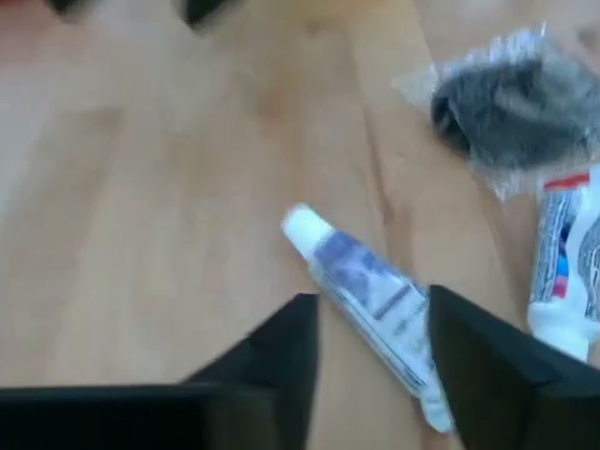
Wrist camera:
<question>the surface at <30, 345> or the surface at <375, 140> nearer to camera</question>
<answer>surface at <30, 345></answer>
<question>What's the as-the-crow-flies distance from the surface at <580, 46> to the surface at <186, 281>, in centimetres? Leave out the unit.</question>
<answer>26.7</answer>
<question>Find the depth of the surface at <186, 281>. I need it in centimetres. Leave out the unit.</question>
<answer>17.9</answer>
